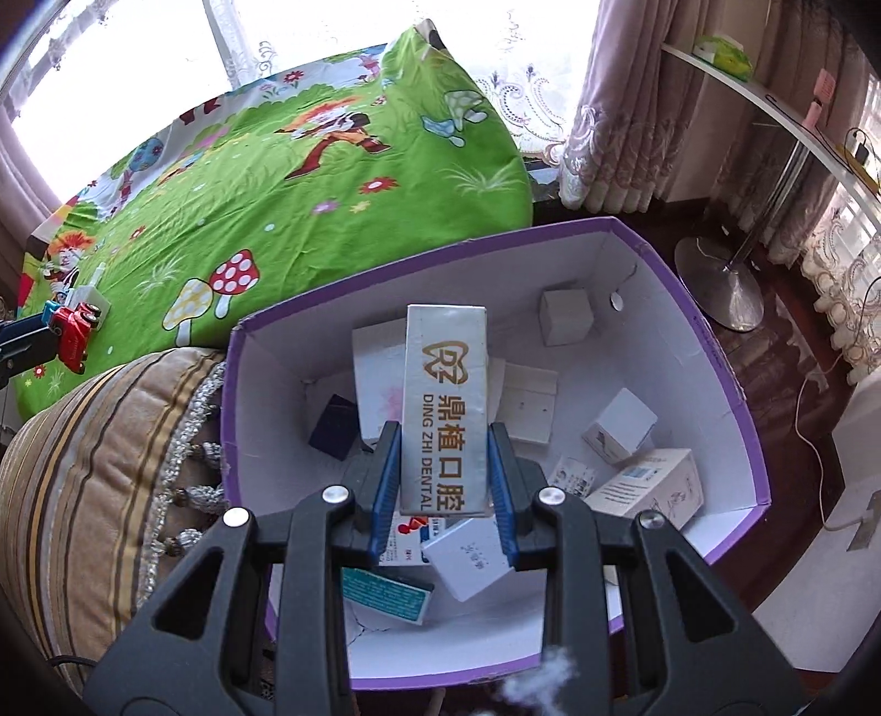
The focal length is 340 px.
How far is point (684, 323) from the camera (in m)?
0.195
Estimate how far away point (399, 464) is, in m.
0.107
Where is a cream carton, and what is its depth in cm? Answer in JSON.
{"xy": [445, 356], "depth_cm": 12.4}
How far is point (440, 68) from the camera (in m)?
0.293
